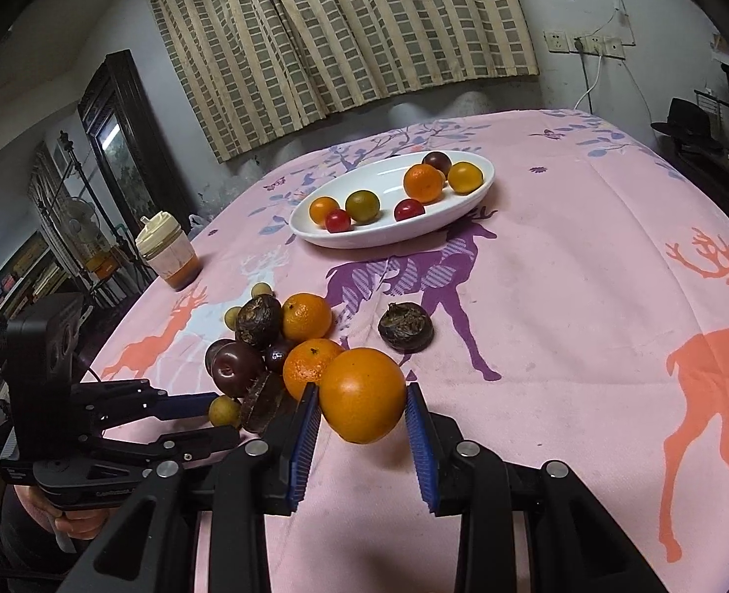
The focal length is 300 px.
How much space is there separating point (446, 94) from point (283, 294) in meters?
1.047

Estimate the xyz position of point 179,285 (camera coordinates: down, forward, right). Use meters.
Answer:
(-0.022, 0.436, -0.305)

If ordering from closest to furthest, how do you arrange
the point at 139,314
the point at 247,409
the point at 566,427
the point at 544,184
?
the point at 566,427
the point at 247,409
the point at 544,184
the point at 139,314

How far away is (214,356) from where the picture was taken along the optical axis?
213 mm

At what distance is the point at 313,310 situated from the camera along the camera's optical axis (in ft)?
0.725

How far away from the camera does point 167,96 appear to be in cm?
110.1

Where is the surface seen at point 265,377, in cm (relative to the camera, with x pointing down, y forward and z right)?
(4.8, 17.1, -5.9)

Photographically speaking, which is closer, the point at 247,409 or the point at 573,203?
the point at 247,409

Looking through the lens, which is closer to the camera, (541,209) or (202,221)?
(541,209)

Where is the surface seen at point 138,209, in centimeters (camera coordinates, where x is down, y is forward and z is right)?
(-55.7, 142.2, -136.8)

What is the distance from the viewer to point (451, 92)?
90.7 cm

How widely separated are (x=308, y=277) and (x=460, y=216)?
0.525 ft

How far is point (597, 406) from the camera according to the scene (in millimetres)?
114

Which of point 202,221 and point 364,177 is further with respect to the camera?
point 202,221

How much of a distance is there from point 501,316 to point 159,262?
0.471m

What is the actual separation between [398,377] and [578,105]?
49.03 inches

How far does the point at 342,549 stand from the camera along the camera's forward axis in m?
0.106

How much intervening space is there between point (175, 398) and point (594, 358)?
27.9cm

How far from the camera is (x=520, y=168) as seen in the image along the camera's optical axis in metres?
0.350

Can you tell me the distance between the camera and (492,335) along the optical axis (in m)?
0.177

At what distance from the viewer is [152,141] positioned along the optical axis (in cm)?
120.2

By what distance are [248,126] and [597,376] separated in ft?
4.626

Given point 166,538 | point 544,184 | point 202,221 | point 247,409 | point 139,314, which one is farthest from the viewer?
point 202,221
